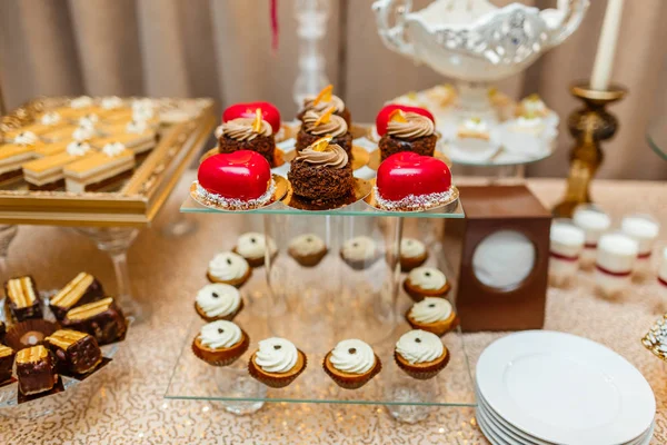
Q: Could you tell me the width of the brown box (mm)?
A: About 108 mm
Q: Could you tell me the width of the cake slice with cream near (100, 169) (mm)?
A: About 36 mm
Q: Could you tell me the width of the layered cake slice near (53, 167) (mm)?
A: About 36 mm
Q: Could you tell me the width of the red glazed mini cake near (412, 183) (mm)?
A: About 66 mm
